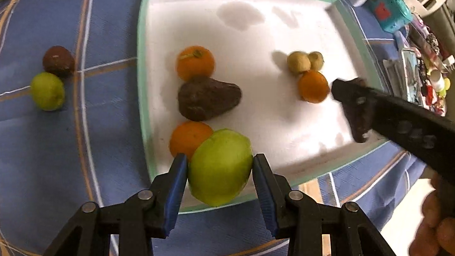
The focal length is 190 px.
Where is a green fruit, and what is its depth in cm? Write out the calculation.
Pixel: (220, 166)
Opposite edges: (193, 154), (247, 181)
Span in the image = √((247 - 193)² + (181 - 154)²) = 60 px
Real span ≈ 3.7 cm
Depth = focal length × real span / span in the image = 190 × 3.7 / 60 = 11.7 cm
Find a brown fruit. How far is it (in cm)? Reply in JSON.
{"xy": [59, 61], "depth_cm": 14.8}
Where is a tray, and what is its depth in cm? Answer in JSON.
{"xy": [250, 24], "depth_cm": 21.8}
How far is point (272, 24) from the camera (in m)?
0.224
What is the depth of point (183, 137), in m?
0.141
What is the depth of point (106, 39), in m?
0.186
